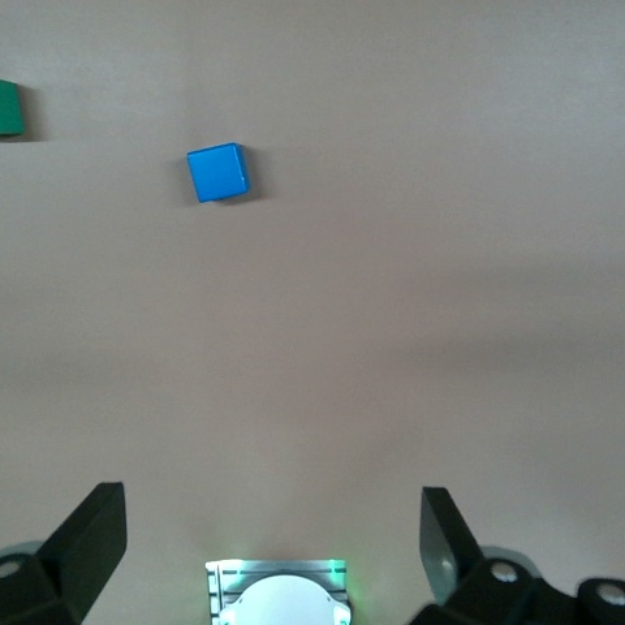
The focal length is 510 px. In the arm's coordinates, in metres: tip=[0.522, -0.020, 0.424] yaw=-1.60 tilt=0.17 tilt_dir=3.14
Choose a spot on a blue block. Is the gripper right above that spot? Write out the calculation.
Blue block: pixel (218, 168)
Spot straight below the gripper: (296, 263)
Gap right in the image ≈ -0.073 m
Gap up in the image ≈ 0.104 m
Image right, in the arm's axes = (cos(yaw), sin(yaw)) = (cos(-1.60), sin(-1.60)) = (-0.029, -1.000)
Image up, in the arm's axes = (-sin(yaw), cos(yaw)) = (1.000, -0.029)
Move = gap right × image right + gap up × image up = -0.073 × (-0.029, -1.000) + 0.104 × (1.000, -0.029) = (0.106, 0.070) m
Goal = tip + move = (0.522, -0.020) + (0.106, 0.070) = (0.628, 0.050) m
Distance to move = √(0.106² + 0.070²) = 0.127 m
Lined up (within 0.02 m)? 0.127 ≥ 0.02, so no
